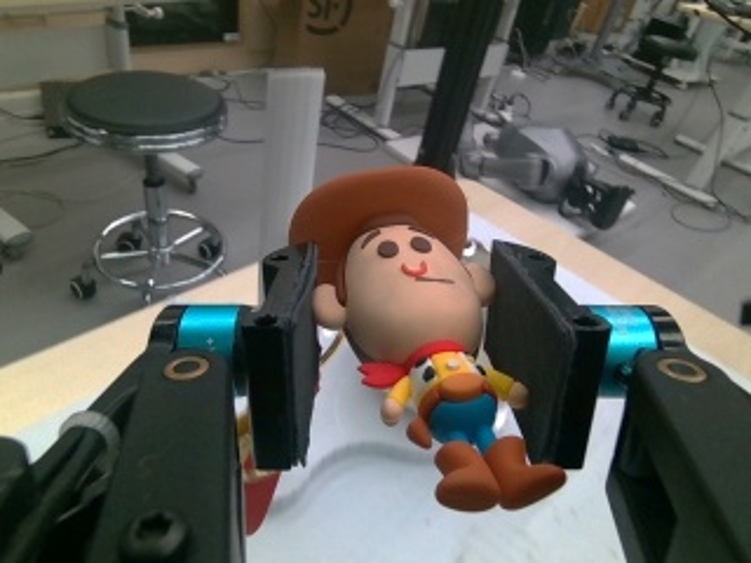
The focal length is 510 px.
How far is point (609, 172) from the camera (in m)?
2.493
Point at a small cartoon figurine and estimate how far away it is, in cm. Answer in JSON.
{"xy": [402, 296], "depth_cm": 9.8}
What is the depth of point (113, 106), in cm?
97.2
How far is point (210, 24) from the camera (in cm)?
247.2
